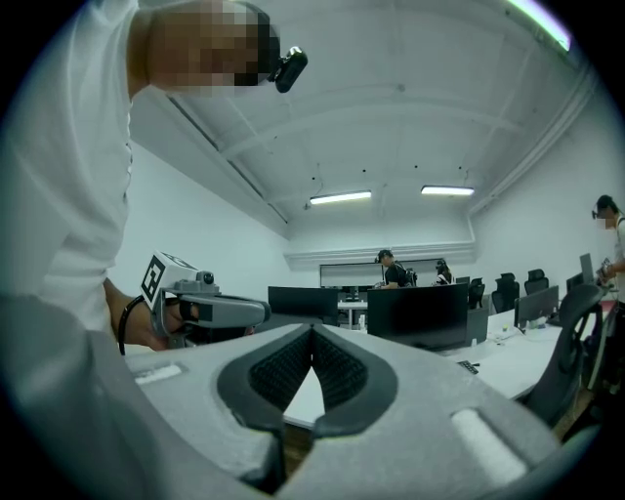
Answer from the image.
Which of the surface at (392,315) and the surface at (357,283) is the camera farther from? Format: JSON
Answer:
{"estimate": "surface at (357,283)"}
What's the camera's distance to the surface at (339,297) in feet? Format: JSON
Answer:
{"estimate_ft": 13.3}
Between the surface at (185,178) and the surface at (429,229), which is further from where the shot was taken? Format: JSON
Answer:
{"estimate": "surface at (429,229)"}
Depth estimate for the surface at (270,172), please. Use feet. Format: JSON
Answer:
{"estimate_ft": 9.5}
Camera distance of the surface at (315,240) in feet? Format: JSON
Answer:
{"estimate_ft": 13.9}
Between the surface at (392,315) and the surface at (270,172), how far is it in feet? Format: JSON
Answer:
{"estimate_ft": 10.7}
